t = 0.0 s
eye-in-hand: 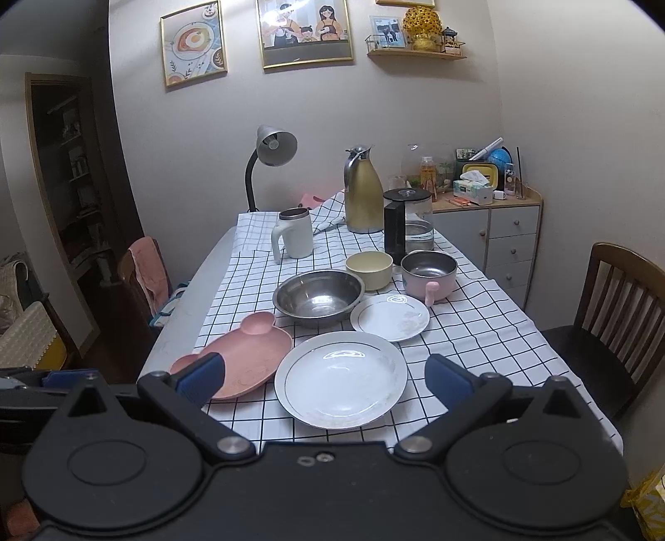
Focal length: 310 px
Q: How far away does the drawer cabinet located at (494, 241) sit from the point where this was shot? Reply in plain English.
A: The drawer cabinet located at (494, 241) sits about 1169 mm away.
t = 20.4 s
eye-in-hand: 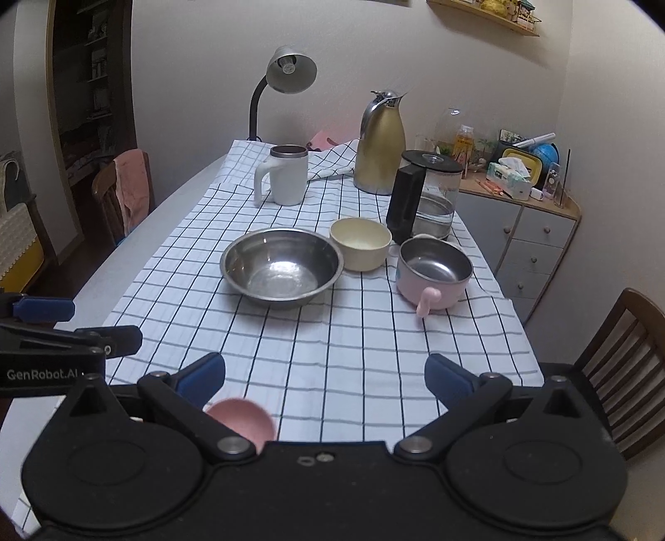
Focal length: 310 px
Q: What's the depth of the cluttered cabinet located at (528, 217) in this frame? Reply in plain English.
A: I'd say 905 mm.
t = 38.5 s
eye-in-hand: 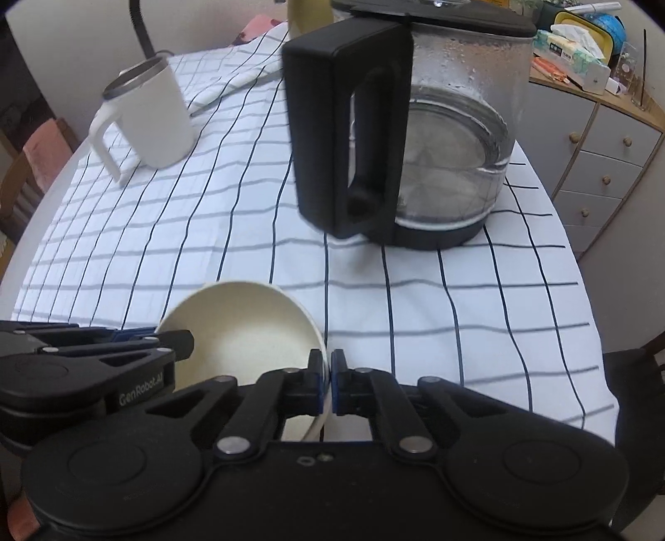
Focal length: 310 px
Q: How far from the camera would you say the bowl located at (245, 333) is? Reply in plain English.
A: It's roughly 179 mm from the lens.
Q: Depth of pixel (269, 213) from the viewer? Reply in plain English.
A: About 275 mm from the camera.
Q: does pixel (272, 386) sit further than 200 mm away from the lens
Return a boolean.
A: false
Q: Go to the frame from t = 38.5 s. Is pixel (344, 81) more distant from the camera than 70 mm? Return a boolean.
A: true
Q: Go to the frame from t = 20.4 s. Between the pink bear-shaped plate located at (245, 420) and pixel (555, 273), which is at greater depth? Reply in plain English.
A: That would be pixel (555, 273).
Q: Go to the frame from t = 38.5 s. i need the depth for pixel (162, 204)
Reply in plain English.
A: About 305 mm from the camera.
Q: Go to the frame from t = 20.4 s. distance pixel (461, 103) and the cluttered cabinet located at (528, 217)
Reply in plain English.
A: Straight line: 512 mm.
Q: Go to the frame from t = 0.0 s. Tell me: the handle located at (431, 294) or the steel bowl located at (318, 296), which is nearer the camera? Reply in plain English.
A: Looks like the handle.
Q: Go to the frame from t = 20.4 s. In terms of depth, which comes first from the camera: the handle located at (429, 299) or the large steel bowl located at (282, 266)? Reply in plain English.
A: Going with the handle.
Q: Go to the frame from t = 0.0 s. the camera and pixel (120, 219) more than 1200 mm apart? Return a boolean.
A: true
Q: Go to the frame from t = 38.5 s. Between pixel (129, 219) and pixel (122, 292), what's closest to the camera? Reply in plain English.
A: pixel (122, 292)
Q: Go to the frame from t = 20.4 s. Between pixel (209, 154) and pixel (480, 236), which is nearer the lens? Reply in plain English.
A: Pixel (480, 236).
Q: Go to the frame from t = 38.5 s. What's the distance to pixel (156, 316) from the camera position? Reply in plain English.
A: Estimated at 237 mm.
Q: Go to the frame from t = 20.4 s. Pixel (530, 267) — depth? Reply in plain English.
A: 1036 mm, roughly.
